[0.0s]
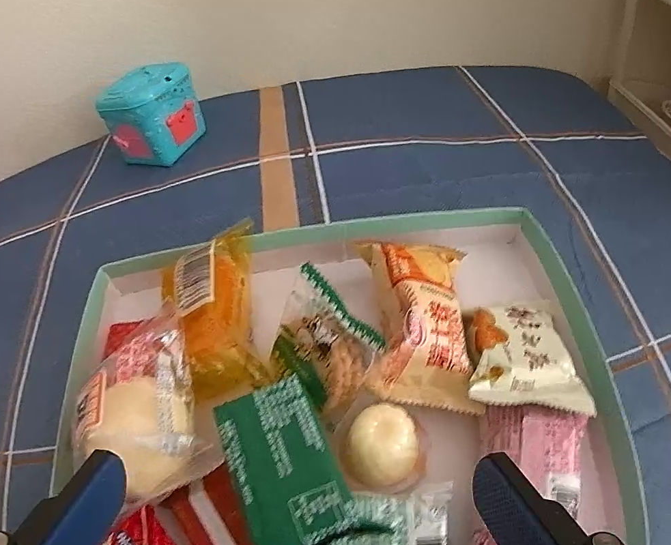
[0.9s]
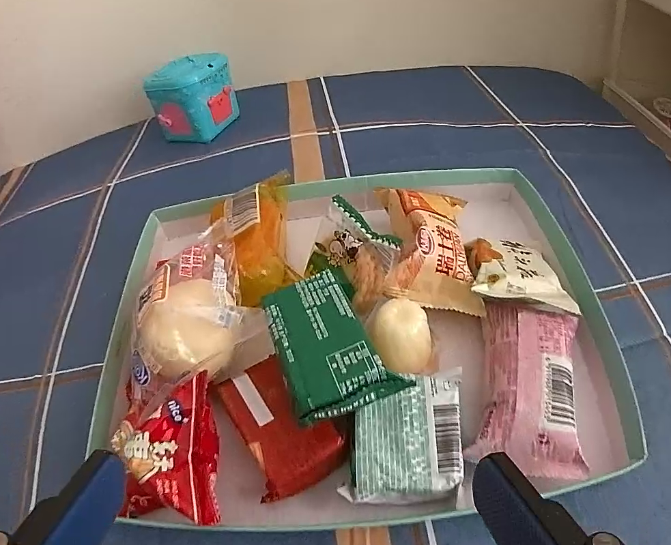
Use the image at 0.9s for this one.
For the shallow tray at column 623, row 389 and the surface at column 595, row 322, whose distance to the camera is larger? The surface at column 595, row 322.
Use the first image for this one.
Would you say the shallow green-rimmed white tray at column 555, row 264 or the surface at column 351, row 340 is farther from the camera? The shallow green-rimmed white tray at column 555, row 264.
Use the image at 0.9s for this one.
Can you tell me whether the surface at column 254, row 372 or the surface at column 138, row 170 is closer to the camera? The surface at column 254, row 372.
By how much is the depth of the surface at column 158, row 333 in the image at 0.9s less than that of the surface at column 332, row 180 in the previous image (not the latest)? 15 centimeters.
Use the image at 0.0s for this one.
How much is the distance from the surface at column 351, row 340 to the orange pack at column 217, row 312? ~7 centimeters.
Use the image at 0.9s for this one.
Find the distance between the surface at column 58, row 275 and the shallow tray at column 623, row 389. ~44 centimeters.
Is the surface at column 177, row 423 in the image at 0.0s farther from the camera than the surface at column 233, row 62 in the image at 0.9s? Nope.
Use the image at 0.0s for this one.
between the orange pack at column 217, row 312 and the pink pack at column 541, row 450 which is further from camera The orange pack.
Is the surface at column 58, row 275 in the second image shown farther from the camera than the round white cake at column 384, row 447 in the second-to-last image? Yep.
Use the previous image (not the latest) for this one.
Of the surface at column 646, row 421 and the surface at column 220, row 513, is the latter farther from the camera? Nope.
